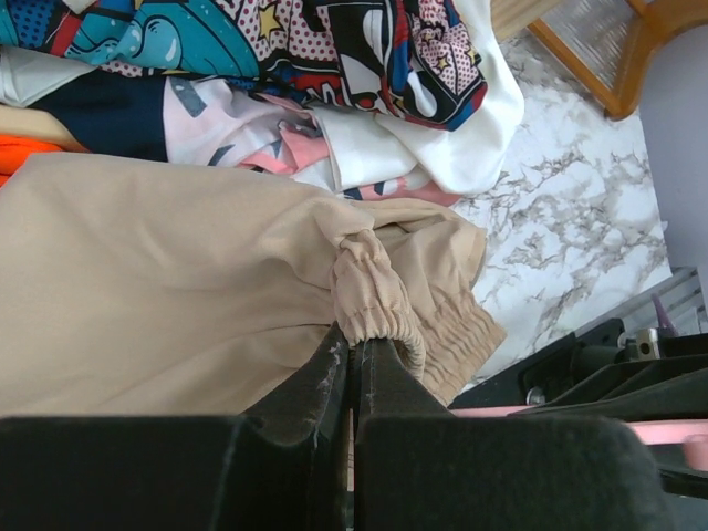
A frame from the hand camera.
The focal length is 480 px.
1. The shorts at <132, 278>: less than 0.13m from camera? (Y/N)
N
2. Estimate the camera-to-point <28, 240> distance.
~0.195m
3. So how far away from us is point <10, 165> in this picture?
~0.282m
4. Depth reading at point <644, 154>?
~0.670m
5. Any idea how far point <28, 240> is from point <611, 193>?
~0.648m
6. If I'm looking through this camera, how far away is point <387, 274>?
~0.138m
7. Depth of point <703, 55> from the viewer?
~0.619m
